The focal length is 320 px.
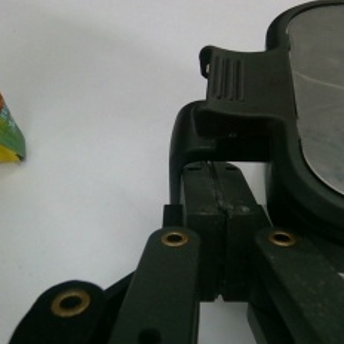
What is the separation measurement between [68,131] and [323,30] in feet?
0.486

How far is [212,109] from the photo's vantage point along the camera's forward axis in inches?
3.30

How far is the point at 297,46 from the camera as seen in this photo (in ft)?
0.322

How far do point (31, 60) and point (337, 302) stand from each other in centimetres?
25.6

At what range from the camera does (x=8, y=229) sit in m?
0.165

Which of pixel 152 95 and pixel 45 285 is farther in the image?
pixel 152 95

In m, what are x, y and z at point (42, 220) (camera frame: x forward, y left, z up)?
(0.165, 0.065, -0.024)

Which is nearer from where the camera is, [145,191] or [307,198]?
[307,198]

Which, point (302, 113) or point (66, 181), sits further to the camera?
point (66, 181)

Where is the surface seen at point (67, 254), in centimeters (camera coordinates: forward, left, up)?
(15.2, 4.9, -3.8)

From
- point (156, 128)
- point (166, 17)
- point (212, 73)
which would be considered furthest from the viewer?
point (166, 17)

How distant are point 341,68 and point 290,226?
0.048 metres

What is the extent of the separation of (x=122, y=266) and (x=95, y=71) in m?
0.142

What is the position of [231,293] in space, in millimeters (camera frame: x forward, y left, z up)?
(79, -15, -30)

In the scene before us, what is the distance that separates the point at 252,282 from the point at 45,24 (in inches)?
10.90

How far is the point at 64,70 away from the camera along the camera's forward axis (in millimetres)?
233

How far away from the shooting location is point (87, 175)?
0.580ft

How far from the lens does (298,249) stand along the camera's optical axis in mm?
67

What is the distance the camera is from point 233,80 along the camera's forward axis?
9.0cm

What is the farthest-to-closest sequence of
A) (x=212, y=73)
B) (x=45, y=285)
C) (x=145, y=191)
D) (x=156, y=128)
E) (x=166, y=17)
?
1. (x=166, y=17)
2. (x=156, y=128)
3. (x=145, y=191)
4. (x=45, y=285)
5. (x=212, y=73)

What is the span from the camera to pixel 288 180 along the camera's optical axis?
7.4 centimetres

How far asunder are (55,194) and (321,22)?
0.144 m

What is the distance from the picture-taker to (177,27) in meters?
0.245
